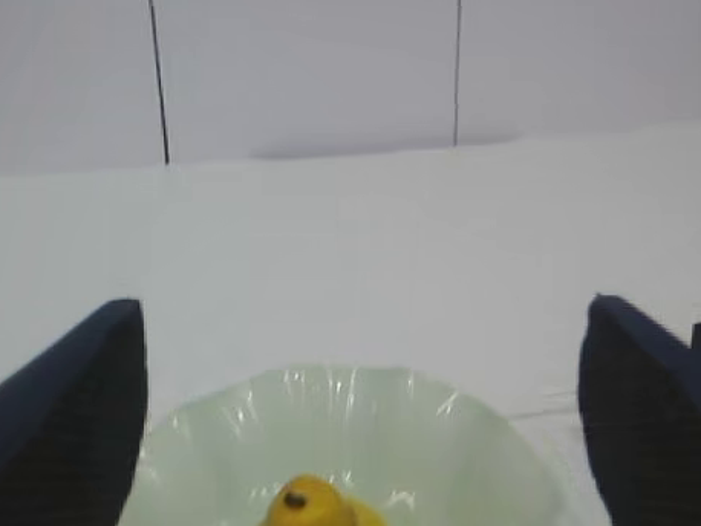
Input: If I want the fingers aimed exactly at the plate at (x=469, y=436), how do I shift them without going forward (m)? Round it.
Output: Right by 0.06m, then down by 0.22m.
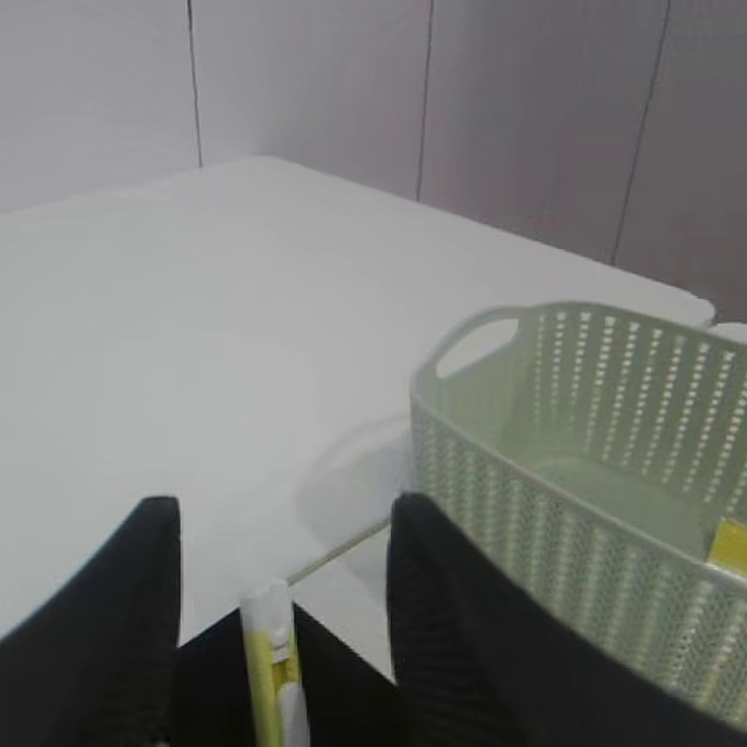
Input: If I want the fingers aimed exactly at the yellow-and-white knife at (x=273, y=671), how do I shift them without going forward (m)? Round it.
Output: Left by 0.00m, then down by 0.09m.
